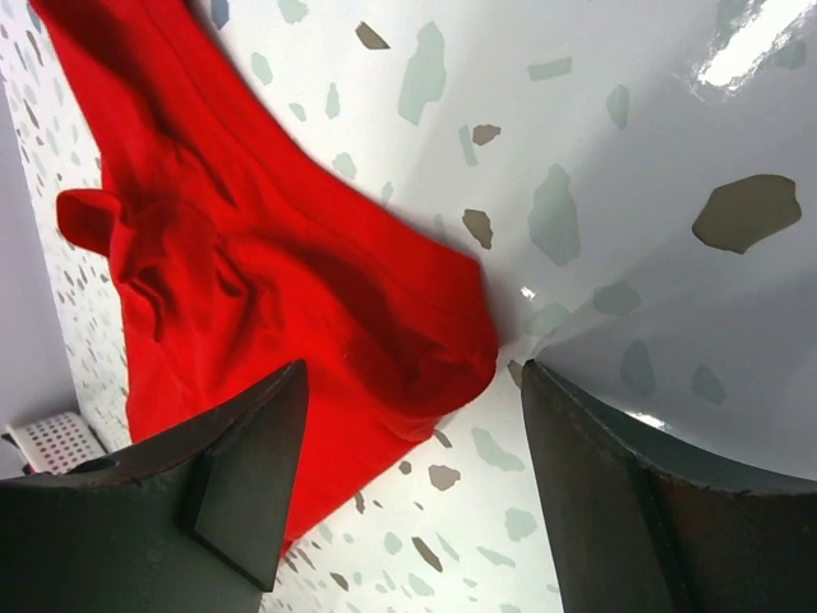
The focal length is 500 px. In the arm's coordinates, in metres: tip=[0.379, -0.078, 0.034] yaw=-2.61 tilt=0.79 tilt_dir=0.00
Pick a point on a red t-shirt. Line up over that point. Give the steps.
Red t-shirt: pixel (255, 256)
Going straight down, the gripper lands at: (437, 359)
Error right in the image ≈ -0.085 m
Error up in the image ≈ 0.013 m
Image right, in the arm's axes = (cos(yaw), sin(yaw)) = (cos(-2.61), sin(-2.61)) = (-0.862, -0.507)
Image up, in the arm's axes = (-sin(yaw), cos(yaw)) = (0.507, -0.862)
Move = error right × image right + error up × image up = -0.085 × (-0.862, -0.507) + 0.013 × (0.507, -0.862) = (0.080, 0.032) m
Goal = tip + move = (0.379, -0.078) + (0.080, 0.032) = (0.459, -0.046) m
Length of the move = √(0.080² + 0.032²) = 0.086 m
Lined up before the move (within 0.02 m)? 0.086 ≥ 0.02, so no
